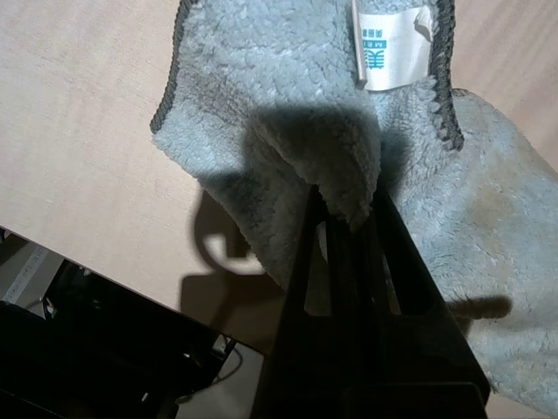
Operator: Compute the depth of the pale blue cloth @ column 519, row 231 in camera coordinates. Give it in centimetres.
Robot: 16.2 cm
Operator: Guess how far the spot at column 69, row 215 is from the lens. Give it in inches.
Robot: 7.2 in
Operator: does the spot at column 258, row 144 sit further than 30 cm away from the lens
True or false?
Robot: false
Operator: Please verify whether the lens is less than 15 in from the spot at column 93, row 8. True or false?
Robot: true
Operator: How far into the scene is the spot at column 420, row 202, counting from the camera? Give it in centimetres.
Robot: 15.3 cm
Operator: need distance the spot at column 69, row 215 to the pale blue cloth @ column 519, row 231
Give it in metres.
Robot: 0.189 m
